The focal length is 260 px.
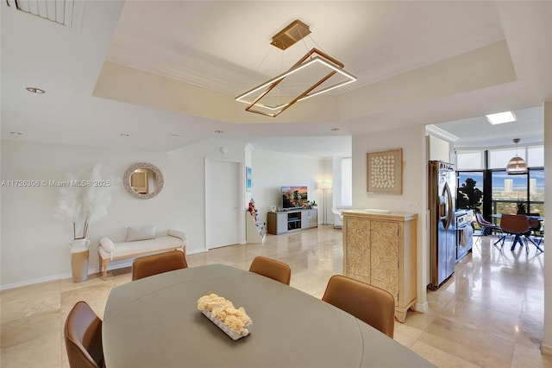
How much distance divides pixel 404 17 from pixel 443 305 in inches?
129

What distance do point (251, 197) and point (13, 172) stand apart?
4685 mm

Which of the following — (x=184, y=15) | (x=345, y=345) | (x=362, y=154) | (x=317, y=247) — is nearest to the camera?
(x=345, y=345)

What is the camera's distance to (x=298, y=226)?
8242mm

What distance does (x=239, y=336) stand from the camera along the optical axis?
126 centimetres

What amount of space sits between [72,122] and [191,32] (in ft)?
6.37

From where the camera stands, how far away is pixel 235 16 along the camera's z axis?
1.63 m

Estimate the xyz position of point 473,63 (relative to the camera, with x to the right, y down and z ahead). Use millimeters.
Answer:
(1534, -932, 1979)

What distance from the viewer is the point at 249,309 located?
157cm

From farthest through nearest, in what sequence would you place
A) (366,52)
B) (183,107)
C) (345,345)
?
(183,107) > (366,52) > (345,345)

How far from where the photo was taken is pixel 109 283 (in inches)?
153

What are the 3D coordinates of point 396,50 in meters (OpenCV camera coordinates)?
(0.97, -1.07, 2.05)

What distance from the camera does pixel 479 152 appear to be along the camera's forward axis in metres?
7.32

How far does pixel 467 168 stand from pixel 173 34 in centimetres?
864

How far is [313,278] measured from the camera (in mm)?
4059

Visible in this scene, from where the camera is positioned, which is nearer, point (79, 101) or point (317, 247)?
point (79, 101)

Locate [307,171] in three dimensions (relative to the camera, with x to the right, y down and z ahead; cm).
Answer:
(111, -44, 899)

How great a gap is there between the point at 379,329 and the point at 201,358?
1.04 metres

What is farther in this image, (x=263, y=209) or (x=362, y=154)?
(x=263, y=209)

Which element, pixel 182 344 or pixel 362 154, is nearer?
pixel 182 344

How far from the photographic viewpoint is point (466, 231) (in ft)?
16.4

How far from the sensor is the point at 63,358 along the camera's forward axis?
2.24 metres

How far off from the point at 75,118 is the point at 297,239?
17.8 feet
